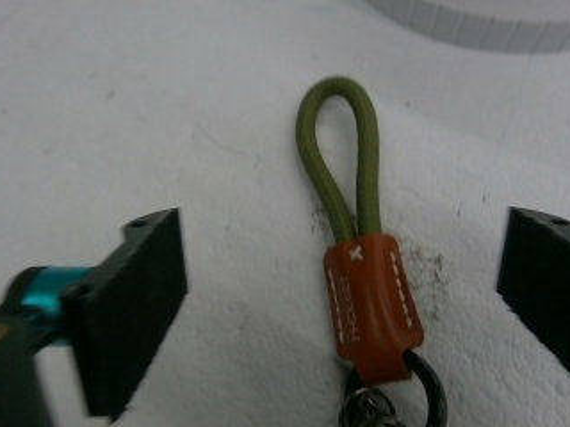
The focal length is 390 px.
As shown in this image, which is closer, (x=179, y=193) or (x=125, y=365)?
(x=125, y=365)

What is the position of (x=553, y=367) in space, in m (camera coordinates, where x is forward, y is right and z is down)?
(0.106, 0.076, 0.044)

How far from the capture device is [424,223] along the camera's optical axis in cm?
12.7

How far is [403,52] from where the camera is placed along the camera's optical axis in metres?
0.16

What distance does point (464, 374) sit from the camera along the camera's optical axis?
10.7 cm

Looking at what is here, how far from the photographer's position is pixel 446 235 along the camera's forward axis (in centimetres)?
12.4

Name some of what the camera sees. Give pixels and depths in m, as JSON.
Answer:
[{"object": "key strap", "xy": [360, 267], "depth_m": 0.110}]

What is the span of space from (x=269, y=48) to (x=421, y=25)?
64 millimetres

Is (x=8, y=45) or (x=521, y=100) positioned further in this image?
(x=8, y=45)

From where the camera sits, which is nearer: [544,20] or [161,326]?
[161,326]

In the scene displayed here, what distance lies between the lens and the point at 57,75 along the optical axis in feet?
0.55

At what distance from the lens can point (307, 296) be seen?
4.75 inches

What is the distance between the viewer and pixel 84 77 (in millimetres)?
166

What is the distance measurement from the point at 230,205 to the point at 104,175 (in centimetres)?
5.0

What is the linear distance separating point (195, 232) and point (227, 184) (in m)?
0.02

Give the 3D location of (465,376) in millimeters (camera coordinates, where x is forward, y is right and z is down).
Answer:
(107, 51, 46)

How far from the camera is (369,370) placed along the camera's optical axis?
0.10 metres

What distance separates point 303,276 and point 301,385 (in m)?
0.03
